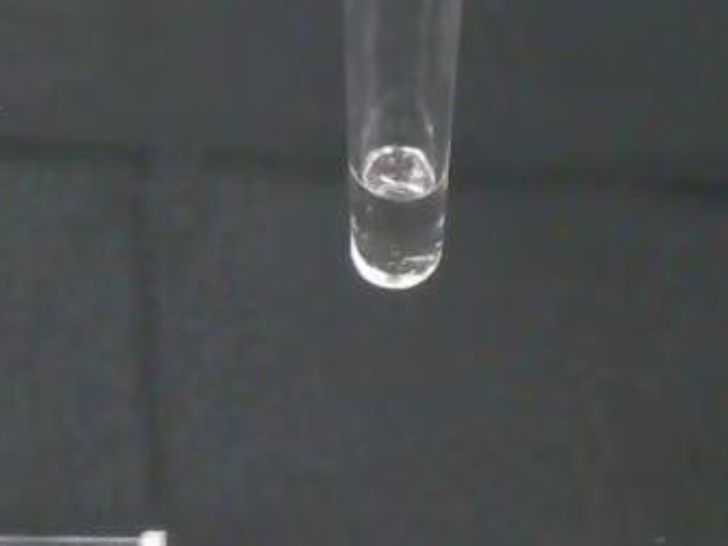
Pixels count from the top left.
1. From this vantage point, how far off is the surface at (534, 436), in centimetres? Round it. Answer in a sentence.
Along the camera's viewing axis, the surface at (534, 436) is 47 centimetres out.
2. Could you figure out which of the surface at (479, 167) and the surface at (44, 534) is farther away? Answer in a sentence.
Out of the surface at (479, 167) and the surface at (44, 534), the one further from the camera is the surface at (479, 167).
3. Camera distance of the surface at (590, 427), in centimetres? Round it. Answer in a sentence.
Judging by eye, the surface at (590, 427) is 48 centimetres from the camera.
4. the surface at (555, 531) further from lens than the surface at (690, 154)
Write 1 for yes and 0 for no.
0
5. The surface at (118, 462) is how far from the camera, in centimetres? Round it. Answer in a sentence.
Looking through the camera, the surface at (118, 462) is about 42 centimetres away.
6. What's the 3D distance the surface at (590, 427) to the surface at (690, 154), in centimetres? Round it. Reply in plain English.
Straight-line distance, the surface at (590, 427) to the surface at (690, 154): 17 centimetres.
